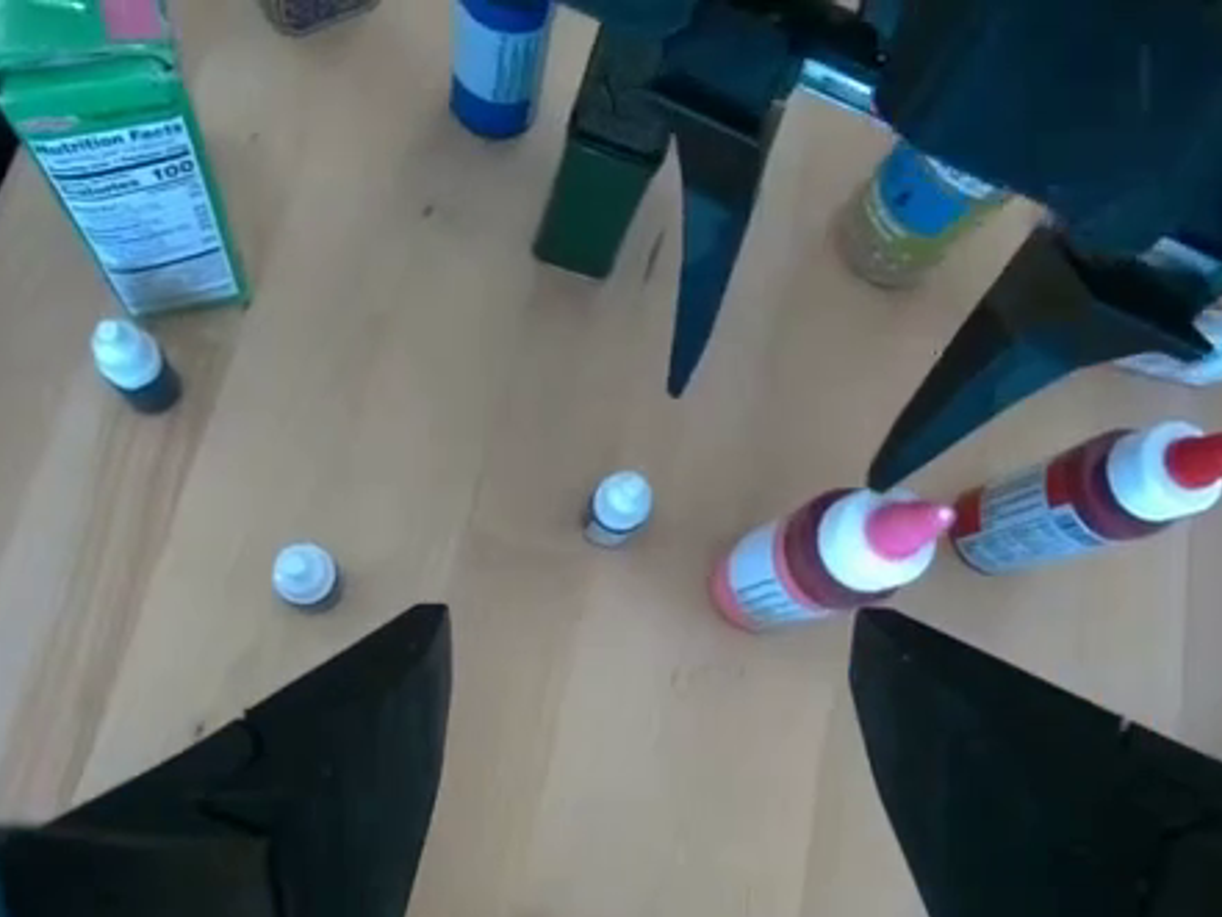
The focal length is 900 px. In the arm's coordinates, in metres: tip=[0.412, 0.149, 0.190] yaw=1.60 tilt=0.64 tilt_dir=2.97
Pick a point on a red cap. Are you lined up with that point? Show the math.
Red cap: at (1212, 455)
Spot straight below the gripper: (522, 707)
Gap right in the picture ≈ 0.180 m
Gap up in the picture ≈ 0.065 m
Picture right, in the arm's axes = (cos(yaw), sin(yaw)) = (cos(1.60), sin(1.60)) = (-0.029, 1.000)
Picture up, in the arm's axes = (-sin(yaw), cos(yaw)) = (-1.000, -0.029)
Move = gap right × picture right + gap up × picture up = 0.180 × (-0.029, 1.000) + 0.065 × (-1.000, -0.029) = (-0.070, 0.178) m
Goal = tip + move = (0.412, 0.149) + (-0.070, 0.178) = (0.342, 0.327) m
Length of the move = √((-0.070)² + 0.178²) = 0.191 m
Lined up (within 0.02 m)? 0.191 ≥ 0.02, so no
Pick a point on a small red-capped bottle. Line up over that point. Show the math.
Small red-capped bottle: at (1126, 483)
Spot straight below the gripper: (522, 707)
Gap right in the picture ≈ 0.170 m
Gap up in the picture ≈ 0.062 m
Picture right, in the arm's axes = (cos(yaw), sin(yaw)) = (cos(1.60), sin(1.60)) = (-0.029, 1.000)
Picture up, in the arm's axes = (-sin(yaw), cos(yaw)) = (-1.000, -0.029)
Move = gap right × picture right + gap up × picture up = 0.170 × (-0.029, 1.000) + 0.062 × (-1.000, -0.029) = (-0.067, 0.168) m
Goal = tip + move = (0.412, 0.149) + (-0.067, 0.168) = (0.345, 0.317) m
Length of the move = √((-0.067)² + 0.168²) = 0.181 m
Already lined up (within 0.02 m)? 0.181 ≥ 0.02, so no
